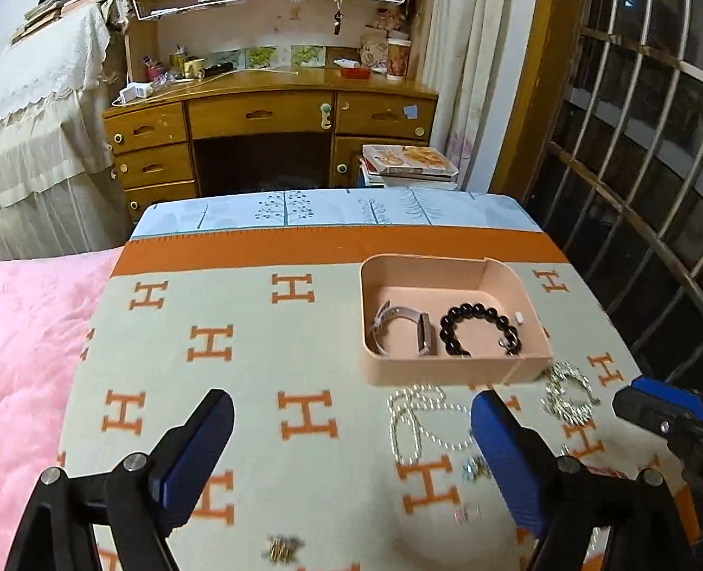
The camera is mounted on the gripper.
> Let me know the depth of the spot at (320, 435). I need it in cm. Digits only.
24.7
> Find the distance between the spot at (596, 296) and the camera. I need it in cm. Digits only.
66.4
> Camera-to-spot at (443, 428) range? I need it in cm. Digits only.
25.7
